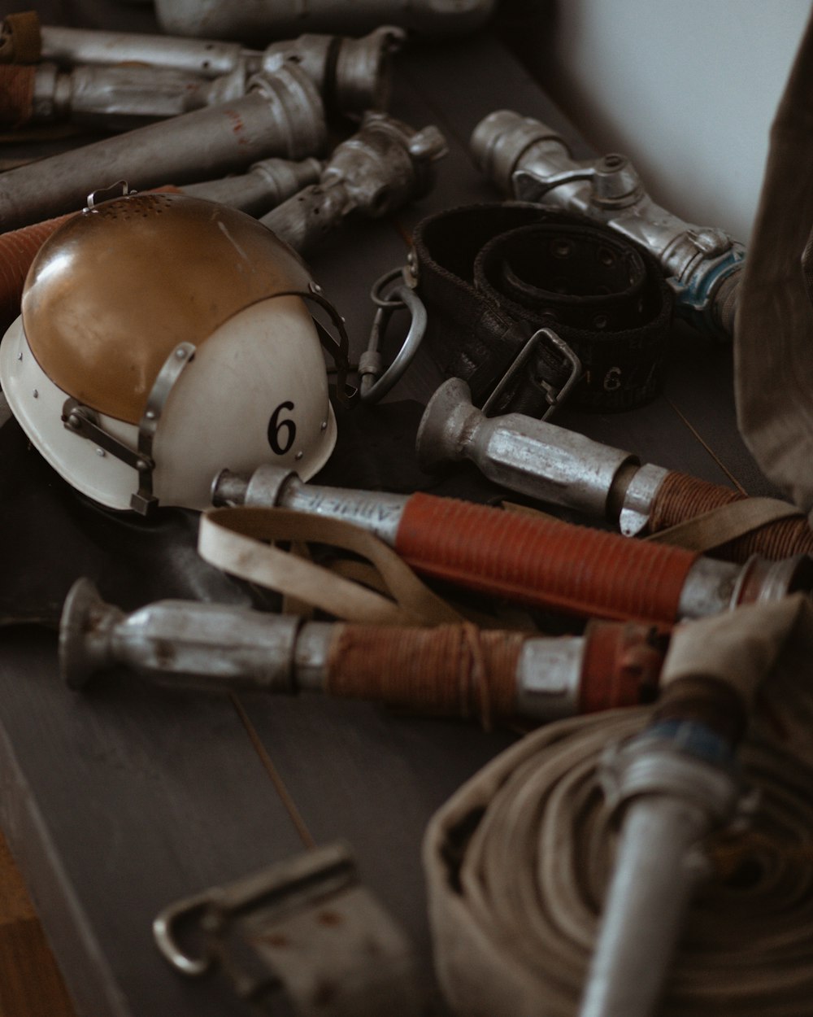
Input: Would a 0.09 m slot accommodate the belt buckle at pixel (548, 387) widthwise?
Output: Yes.
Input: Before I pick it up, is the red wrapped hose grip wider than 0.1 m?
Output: No.
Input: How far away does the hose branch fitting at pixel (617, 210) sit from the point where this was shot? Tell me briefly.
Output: Looks like 1.56 m.
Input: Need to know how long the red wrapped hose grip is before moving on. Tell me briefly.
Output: 0.20 m or so.
